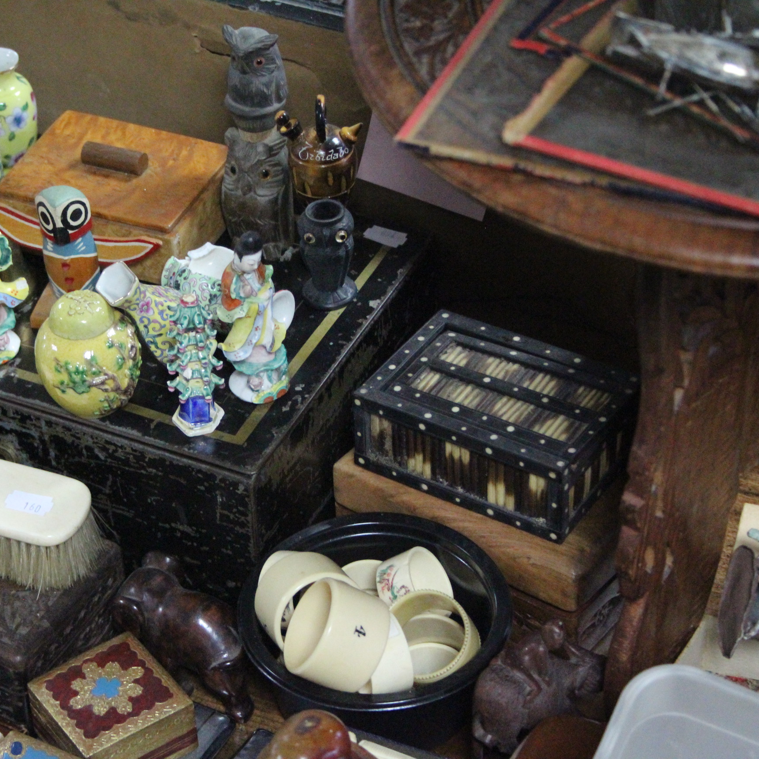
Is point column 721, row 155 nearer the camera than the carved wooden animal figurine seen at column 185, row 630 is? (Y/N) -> Y
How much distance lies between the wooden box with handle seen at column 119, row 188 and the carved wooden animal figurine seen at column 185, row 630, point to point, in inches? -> 11.2
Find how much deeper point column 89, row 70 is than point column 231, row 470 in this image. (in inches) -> 9.2
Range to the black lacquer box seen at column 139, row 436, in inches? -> 40.9
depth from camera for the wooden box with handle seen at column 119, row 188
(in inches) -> 44.5
